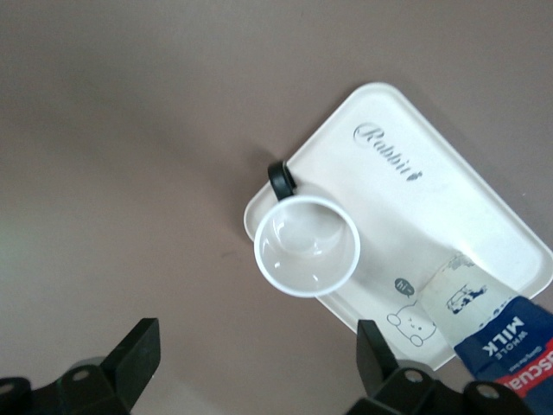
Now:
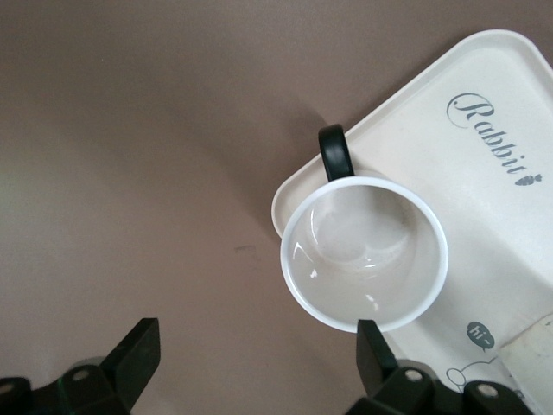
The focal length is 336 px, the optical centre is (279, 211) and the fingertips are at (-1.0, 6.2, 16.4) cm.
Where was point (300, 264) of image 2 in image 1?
[269, 258]
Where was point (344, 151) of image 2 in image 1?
[285, 179]
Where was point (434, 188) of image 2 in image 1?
[355, 190]
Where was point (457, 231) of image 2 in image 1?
[375, 217]
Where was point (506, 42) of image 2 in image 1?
[383, 89]
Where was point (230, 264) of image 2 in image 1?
[218, 267]
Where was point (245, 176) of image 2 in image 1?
[221, 200]
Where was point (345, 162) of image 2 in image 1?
[286, 187]
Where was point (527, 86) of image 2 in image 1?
[401, 116]
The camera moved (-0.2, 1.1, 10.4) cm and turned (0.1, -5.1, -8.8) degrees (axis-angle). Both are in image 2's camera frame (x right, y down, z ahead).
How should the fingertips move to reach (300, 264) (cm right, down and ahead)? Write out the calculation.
In image 1: (269, 258)
Lens distortion: small
Corrected for the turn = (269, 258) rotated by (-0.1, 5.1, 8.8) degrees = (292, 259)
Disparity in x = 292 - 300 = -8 px, too small to triangulate
Depth by eye ≈ 22.5 cm
Right of the camera = (x - centre x) × depth / focal length = (300 - 279) × 22.5 / 336 = 1.4 cm
Down from the camera = (y - centre y) × depth / focal length = (264 - 211) × 22.5 / 336 = 3.5 cm
From the fingertips = (right, down, depth) - fingertips = (1.4, 3.5, 22.5) - (-1.0, 6.2, 16.4) = (2.4, -2.7, 6.1) cm
If I closed now, would that point be between the fingertips? no
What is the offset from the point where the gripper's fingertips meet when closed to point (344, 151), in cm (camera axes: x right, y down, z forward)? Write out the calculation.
In image 1: (285, 179)
Lens distortion: small
Corrected for the turn = (285, 179) rotated by (-0.1, 5.1, 8.8) degrees = (320, 183)
Disparity in y = 183 - 151 = 32 px
Pixels from centre = 183 - 211 = -28 px
Depth = (focal length × move down - pixels from centre × move ahead) / disparity = (336 × 1.1 - (-28) × 10.4) / 32 = (369.6 - (-291.2)) / 32 = 660.8 / 32 = 20.6 cm
Right of the camera = (x - centre x) × depth / focal length = (344 - 279) × 20.6 / 336 = 4.0 cm
Down from the camera = (y - centre y) × depth / focal length = (151 - 211) × 20.6 / 336 = -3.7 cm
From the fingertips = (right, down, depth) - fingertips = (4.0, -3.7, 20.6) - (-1.0, 6.2, 16.4) = (5.0, -9.9, 4.2) cm
If I closed now, would that point be between the fingertips? no
